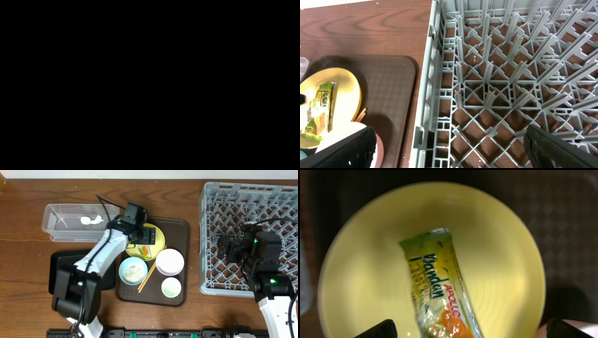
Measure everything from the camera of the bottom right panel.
can u tell if the yellow-green-and-orange wrapper at column 438, row 298 is left or right of gripper left
Is the plate at column 506, row 271 on the left or right of the gripper as seen in the photo? right
If we only count the gripper's forward direction, how far is the yellow-green-and-orange wrapper at column 438, row 298 from the fingertips in centimetres? A rough figure will do. Leave out the unit. 6
In the direction the gripper is pointing, how far off is the plate at column 506, row 271 in centimetres? A rough figure will do. Leave out the unit. 8
